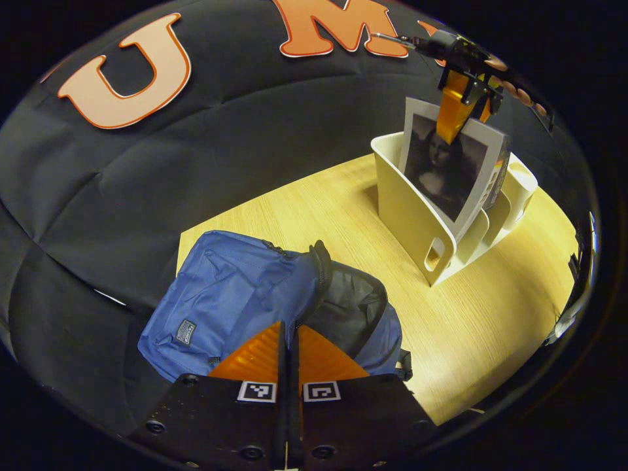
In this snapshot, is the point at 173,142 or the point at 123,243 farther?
the point at 123,243

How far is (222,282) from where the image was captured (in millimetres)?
306

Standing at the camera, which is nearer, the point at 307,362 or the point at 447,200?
the point at 307,362

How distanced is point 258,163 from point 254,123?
0.403ft

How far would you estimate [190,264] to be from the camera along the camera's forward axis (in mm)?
326

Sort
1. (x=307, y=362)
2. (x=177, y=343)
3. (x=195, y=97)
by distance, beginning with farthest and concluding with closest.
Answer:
(x=195, y=97), (x=177, y=343), (x=307, y=362)

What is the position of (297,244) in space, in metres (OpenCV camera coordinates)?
(-0.035, 0.021, 0.446)

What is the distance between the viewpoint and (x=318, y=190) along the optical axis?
21.82 inches

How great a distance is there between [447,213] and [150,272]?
788 mm

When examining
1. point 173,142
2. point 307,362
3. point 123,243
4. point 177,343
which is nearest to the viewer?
point 307,362

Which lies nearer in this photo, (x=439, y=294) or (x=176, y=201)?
(x=439, y=294)

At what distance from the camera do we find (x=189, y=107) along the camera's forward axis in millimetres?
292

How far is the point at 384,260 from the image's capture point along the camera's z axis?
376 millimetres

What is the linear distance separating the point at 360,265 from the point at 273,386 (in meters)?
0.335

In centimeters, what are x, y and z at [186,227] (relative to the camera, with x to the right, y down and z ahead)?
(-38.1, -2.9, 54.7)

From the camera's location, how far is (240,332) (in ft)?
0.796

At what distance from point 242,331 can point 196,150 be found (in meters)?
0.430

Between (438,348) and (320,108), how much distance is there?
1.948 feet

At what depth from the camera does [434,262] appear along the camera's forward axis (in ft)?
1.079

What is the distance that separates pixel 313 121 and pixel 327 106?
58mm

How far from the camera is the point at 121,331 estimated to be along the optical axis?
0.338 m

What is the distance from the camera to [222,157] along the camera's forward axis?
42.9 centimetres

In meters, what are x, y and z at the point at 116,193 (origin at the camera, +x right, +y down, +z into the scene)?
(-0.483, -0.130, 0.338)
